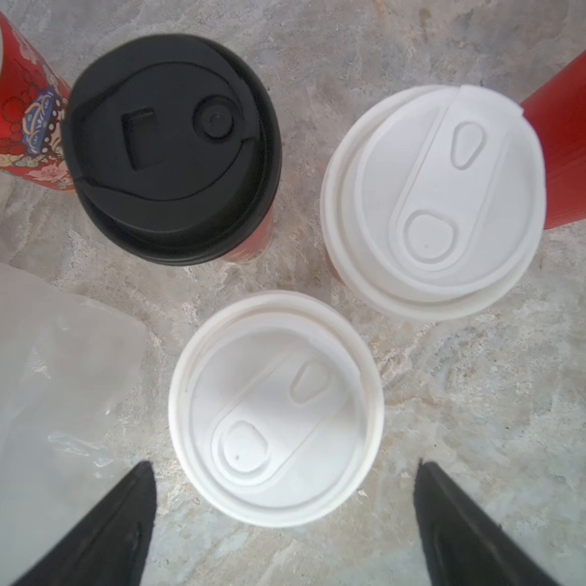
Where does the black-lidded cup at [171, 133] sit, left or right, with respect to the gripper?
left

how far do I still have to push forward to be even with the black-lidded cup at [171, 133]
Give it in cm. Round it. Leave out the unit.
8

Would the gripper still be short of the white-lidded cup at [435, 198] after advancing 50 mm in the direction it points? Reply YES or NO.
YES

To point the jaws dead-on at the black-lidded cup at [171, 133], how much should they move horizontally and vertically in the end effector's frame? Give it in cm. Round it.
5 left; 8 up

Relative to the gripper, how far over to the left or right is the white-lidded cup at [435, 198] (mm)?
55 right

